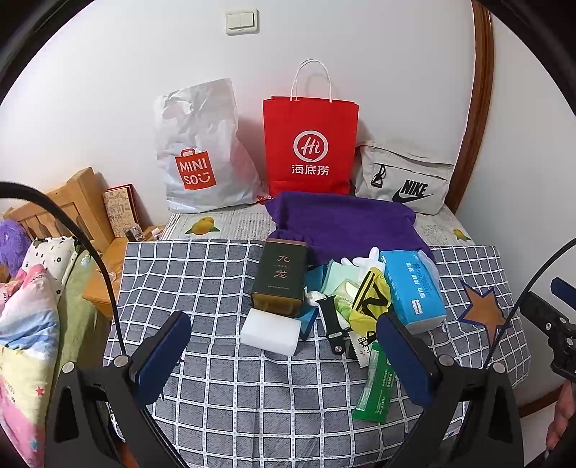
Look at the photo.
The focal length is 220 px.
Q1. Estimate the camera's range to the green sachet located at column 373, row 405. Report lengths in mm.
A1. That's 240 millimetres.

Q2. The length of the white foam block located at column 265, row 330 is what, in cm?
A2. That's around 8.1 centimetres.

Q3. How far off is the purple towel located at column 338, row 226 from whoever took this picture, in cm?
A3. I'd estimate 51.8 centimetres.

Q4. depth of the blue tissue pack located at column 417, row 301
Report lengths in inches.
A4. The camera is 12.1 inches from the blue tissue pack located at column 417, row 301.

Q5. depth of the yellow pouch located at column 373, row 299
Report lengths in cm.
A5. Roughly 32.7 centimetres from the viewpoint.

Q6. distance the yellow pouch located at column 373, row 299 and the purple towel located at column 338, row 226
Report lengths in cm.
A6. It comes to 23.4 centimetres.

